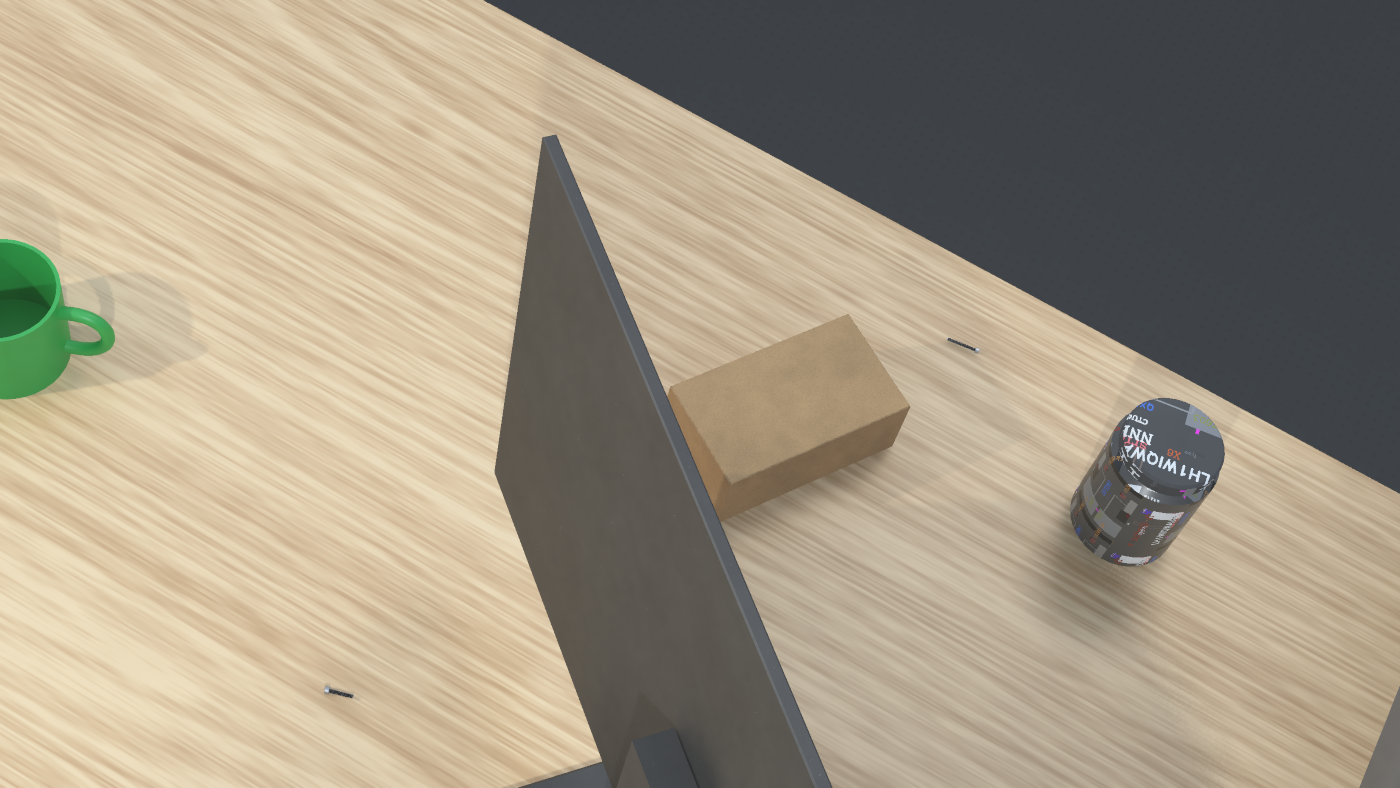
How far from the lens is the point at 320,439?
1554 mm

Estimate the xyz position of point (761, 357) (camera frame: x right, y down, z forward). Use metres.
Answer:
(0.045, -0.027, 1.575)

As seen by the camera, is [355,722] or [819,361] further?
[819,361]

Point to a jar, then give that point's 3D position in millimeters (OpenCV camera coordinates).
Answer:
(1147,482), at (316, 62, 1504)

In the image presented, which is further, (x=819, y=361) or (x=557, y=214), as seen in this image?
(x=819, y=361)

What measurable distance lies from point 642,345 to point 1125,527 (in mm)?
587

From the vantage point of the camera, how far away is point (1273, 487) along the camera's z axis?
1.66m

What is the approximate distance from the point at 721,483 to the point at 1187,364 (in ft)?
4.40

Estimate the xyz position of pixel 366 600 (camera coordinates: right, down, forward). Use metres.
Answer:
(-0.234, 0.145, 1.495)

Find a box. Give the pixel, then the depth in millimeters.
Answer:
(787, 415), 1553 millimeters

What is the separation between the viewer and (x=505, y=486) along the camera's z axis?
1444 millimetres

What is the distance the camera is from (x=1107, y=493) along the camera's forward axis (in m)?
1.54

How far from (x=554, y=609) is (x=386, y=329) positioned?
1.053ft

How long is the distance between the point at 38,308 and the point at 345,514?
0.920 ft

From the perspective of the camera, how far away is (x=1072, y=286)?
2.76 metres

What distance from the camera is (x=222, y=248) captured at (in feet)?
5.33

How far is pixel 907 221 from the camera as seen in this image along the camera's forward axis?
2.77 meters

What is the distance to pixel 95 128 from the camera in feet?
5.46

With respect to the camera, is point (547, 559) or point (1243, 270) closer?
point (547, 559)
